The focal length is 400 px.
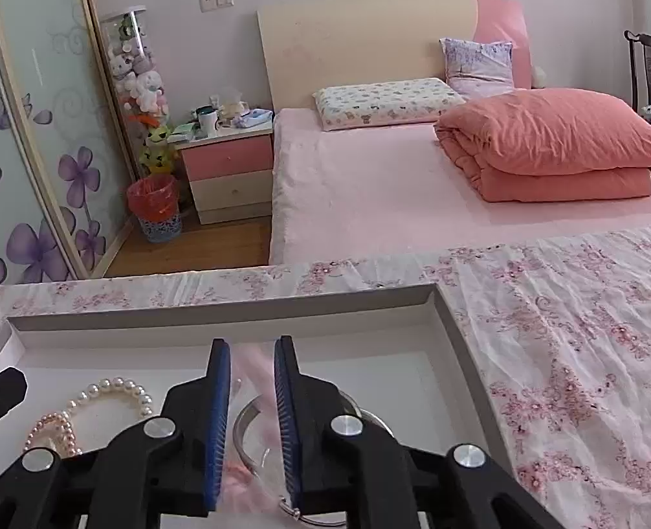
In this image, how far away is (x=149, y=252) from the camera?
1796mm

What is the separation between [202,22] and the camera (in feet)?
5.62

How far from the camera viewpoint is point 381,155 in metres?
1.34

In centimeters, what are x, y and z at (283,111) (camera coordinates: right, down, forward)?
(-19.2, -76.8, 189.5)

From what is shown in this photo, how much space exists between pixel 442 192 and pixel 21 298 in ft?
3.41

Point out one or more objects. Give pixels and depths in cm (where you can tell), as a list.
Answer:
- bangles (247, 451)
- pearl bracelets (121, 385)
- blurred pink bracelet (253, 367)
- tray (228, 322): 25.2 cm

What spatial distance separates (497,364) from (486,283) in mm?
82

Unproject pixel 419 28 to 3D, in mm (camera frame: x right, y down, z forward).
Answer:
(536, -1186, 1763)

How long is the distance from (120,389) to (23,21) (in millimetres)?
1693

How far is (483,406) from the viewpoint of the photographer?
0.579ft

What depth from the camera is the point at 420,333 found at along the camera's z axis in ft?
0.82

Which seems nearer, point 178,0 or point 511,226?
point 511,226

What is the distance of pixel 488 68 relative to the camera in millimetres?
1750

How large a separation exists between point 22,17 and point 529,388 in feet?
6.12

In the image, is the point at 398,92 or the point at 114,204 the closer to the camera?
the point at 398,92

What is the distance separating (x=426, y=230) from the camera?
3.115ft

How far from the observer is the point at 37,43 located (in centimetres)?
114.5

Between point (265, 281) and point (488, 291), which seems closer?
point (488, 291)
